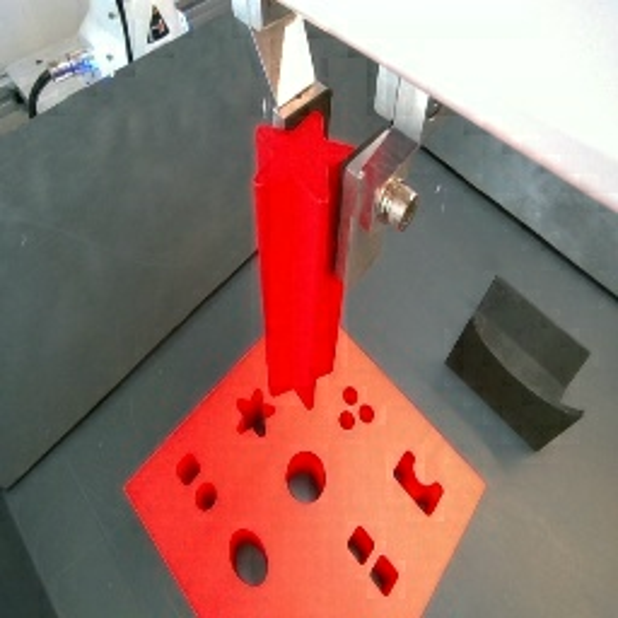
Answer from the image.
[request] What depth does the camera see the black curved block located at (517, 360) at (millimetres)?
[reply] Somewhere near 452 mm.
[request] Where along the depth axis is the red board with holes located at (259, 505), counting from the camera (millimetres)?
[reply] Looks like 322 mm.
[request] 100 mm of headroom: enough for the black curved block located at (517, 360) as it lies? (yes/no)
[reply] Yes.
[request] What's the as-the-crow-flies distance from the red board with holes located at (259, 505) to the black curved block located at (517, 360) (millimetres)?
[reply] approx 333 mm
